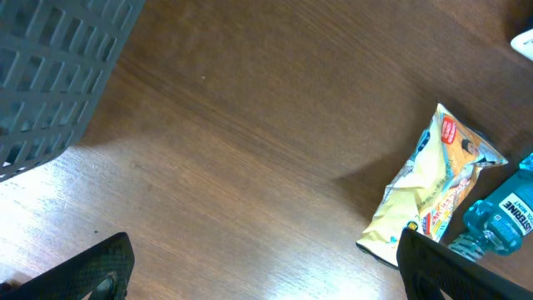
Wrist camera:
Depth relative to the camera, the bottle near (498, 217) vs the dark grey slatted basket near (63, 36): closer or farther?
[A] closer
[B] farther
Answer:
[B]
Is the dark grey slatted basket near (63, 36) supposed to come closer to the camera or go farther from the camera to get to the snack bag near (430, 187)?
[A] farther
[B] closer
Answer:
[A]
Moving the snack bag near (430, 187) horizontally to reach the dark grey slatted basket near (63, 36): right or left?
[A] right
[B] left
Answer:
[B]
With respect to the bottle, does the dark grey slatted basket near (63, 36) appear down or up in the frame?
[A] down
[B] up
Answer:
[B]
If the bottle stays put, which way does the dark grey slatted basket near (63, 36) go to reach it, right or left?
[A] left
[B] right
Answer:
[B]
